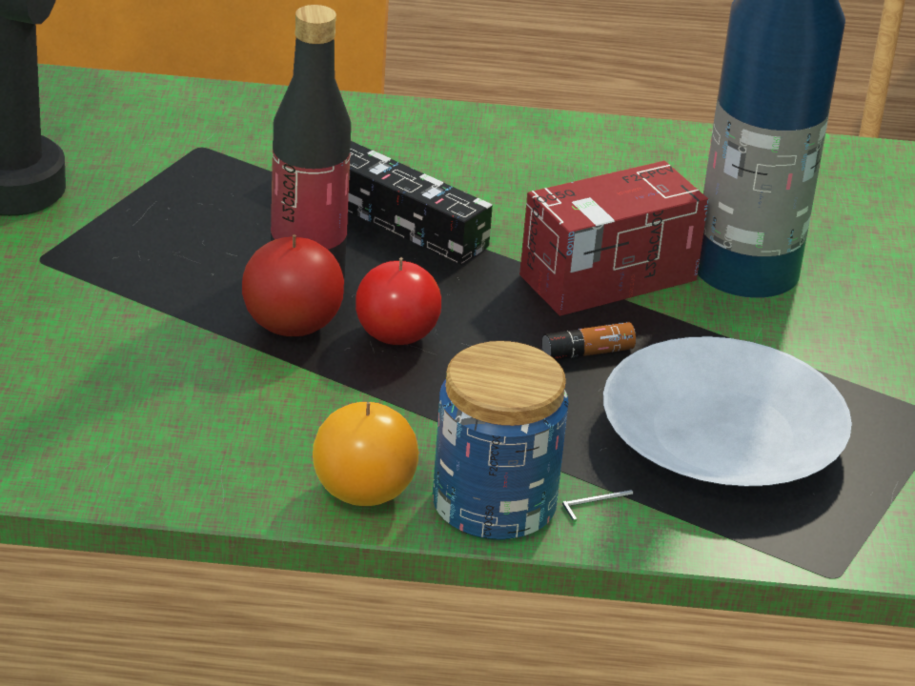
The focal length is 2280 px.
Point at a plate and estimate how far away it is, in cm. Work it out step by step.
Location: (727, 411)
Edges: (604, 390), (849, 431)
Apparent size = sqrt((849 - 604)^2 + (431 - 390)^2) = 248 px
Actual size ≈ 18.0 cm
Depth = focal length * actual size / apparent size = 2280 * 18.0 / 248 = 165.5 cm
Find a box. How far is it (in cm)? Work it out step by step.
Location: (417, 206)
Edges: (400, 236), (428, 175)
Apparent size = sqrt((428 - 400)^2 + (236 - 175)^2) = 67 px
Actual size ≈ 5.5 cm
Depth = focal length * actual size / apparent size = 2280 * 5.5 / 67 = 187.2 cm
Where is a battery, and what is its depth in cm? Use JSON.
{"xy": [589, 341], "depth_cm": 174.6}
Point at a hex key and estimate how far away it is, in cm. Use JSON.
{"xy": [592, 499], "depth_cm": 161.0}
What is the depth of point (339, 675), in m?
2.497
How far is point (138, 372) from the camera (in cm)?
170.5
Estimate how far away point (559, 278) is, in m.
1.786
